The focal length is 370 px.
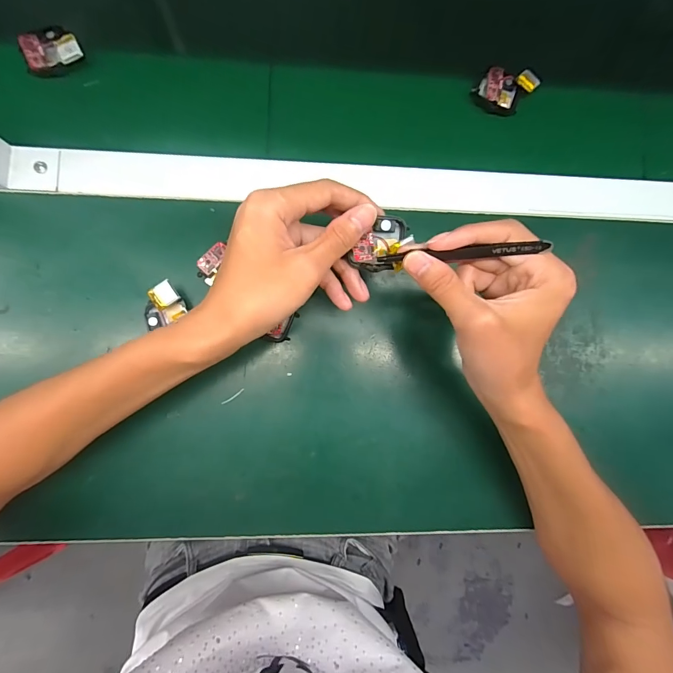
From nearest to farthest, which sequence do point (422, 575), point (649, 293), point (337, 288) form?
point (337, 288)
point (649, 293)
point (422, 575)

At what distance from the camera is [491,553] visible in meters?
1.05

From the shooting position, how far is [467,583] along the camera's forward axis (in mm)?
1037

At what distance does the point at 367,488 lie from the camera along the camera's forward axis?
331 mm

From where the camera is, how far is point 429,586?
102.9cm

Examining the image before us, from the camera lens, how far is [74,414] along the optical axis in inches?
9.27

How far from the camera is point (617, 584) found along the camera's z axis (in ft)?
0.92

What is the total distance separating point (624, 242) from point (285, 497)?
16.24 inches

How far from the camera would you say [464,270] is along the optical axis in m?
0.26

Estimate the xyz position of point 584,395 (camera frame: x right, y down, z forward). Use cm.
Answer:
(23.7, 5.6, 35.4)

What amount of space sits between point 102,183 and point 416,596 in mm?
1173

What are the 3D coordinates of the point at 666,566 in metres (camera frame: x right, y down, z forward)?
(0.711, 0.496, 0.797)

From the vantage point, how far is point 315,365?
33.4cm

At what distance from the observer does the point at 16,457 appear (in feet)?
0.77

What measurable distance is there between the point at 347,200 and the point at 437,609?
1178 mm

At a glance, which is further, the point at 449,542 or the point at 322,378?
the point at 449,542

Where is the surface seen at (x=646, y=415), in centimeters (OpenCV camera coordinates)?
(30.1, 7.7, 35.9)

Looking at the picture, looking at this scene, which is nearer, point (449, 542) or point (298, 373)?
point (298, 373)

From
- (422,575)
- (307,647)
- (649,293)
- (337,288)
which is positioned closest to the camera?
(337,288)

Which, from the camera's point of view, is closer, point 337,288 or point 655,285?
point 337,288

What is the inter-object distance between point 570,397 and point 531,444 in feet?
0.39

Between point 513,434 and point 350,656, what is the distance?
233 mm

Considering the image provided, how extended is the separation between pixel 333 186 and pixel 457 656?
1.27 m
